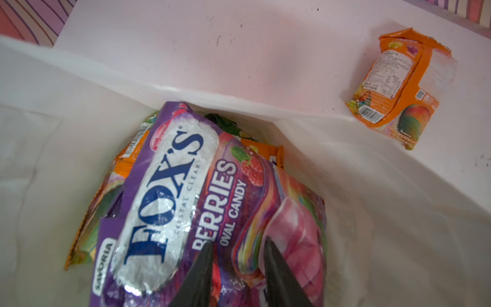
In a straight line, how far is the orange pouch at (398,96) from the fingertips (inches)?

12.7 in

